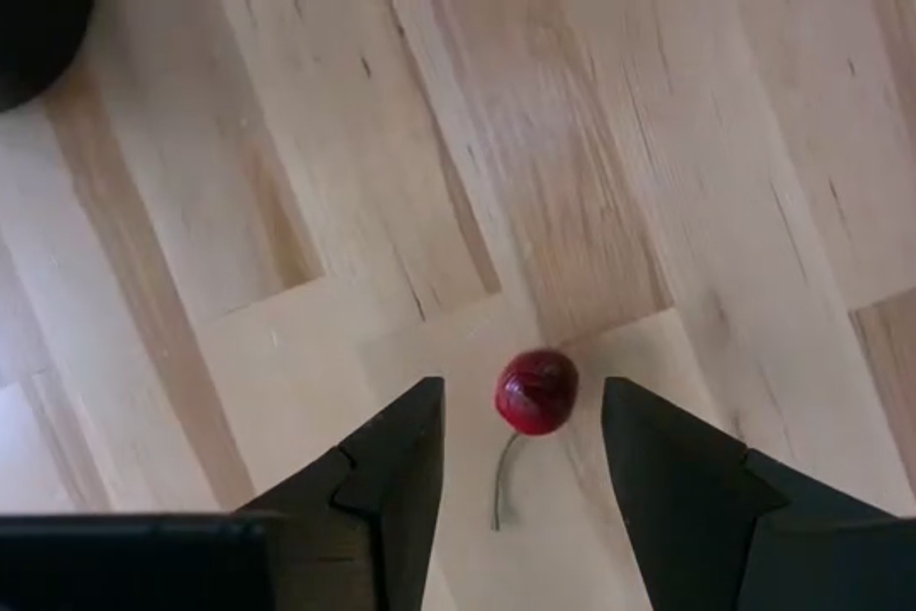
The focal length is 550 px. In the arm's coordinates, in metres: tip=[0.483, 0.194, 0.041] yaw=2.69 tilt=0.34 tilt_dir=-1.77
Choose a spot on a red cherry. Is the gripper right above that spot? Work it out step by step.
Red cherry: at (535, 389)
Spot straight below the gripper: (534, 383)
Gap right in the picture ≈ 0.000 m
Gap up in the picture ≈ -0.001 m
Picture right, in the arm's axes = (cos(yaw), sin(yaw)) = (cos(2.69), sin(2.69)) = (-0.900, 0.436)
Picture up, in the arm's axes = (-sin(yaw), cos(yaw)) = (-0.436, -0.900)
Move = gap right · picture right + gap up · picture up = 0.000 · (-0.900, 0.436) + (-0.001) · (-0.436, -0.900) = (0.000, 0.001) m
Goal = tip + move = (0.483, 0.194) + (0.000, 0.001) = (0.483, 0.195) m
Distance to move = √(0.000² + 0.001²) = 0.001 m
Lined up (within 0.02 m)? 0.001 < 0.02, so yes
